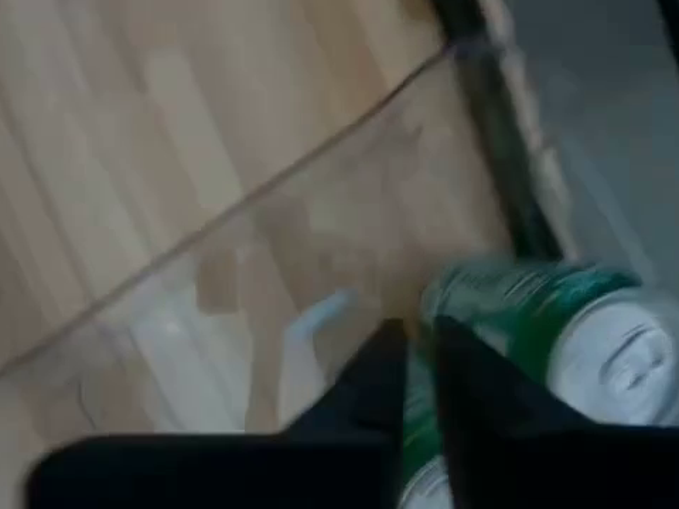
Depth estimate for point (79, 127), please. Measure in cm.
23.8 cm.
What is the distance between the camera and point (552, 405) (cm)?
6.4 cm.
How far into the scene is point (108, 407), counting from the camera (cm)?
24.6 cm.
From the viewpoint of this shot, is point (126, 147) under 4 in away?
No.
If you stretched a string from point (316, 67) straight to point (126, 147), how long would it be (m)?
0.108 m.
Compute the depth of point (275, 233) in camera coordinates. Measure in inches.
9.9 in.
